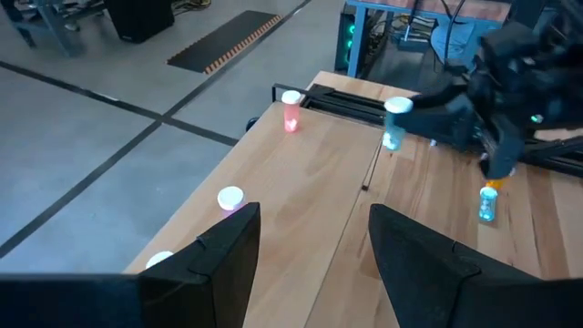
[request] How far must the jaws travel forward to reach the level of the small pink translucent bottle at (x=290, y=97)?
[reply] Roughly 35.5 cm.
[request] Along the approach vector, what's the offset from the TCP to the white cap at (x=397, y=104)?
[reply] Roughly 24.2 cm.
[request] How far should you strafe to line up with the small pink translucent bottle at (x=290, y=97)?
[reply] Left: 1.6 cm.
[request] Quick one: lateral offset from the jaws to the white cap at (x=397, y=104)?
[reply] Right: 10.7 cm.
